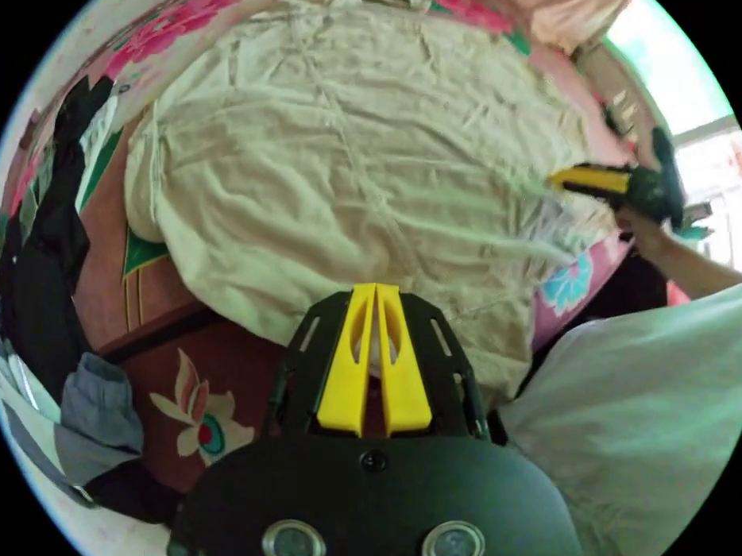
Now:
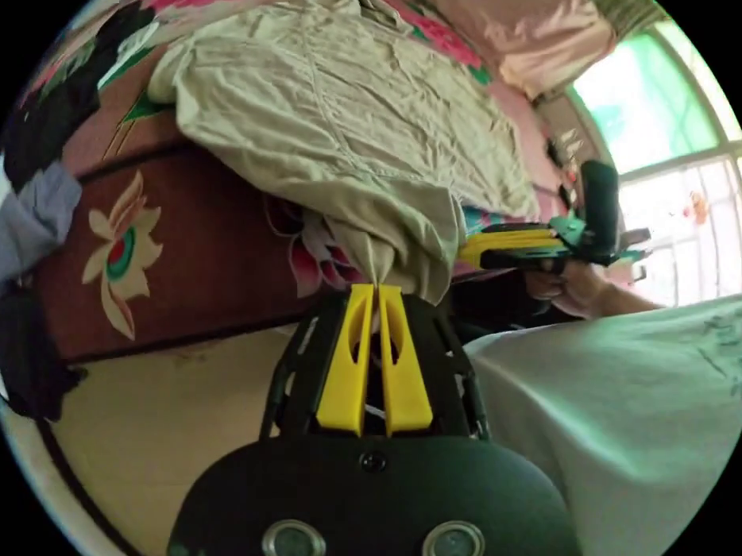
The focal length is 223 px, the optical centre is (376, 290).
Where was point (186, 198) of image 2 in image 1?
[250, 372]
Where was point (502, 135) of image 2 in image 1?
[572, 129]
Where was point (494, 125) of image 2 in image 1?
[563, 119]
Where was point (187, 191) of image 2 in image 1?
[247, 364]
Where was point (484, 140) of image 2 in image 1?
[559, 148]
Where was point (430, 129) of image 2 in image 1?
[507, 164]
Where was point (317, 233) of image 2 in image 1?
hidden
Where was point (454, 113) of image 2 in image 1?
[523, 122]
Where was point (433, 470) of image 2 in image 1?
on the gripper
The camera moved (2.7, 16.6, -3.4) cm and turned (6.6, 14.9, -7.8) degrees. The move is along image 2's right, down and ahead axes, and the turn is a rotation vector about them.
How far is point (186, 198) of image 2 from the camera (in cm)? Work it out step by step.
In image 1: (250, 372)
Lens distortion: too large to triangulate
Depth by eye ≈ 16.5 cm
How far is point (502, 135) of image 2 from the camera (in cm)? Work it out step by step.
In image 1: (572, 129)
Lens distortion: too large to triangulate
Depth by eye ≈ 45.4 cm
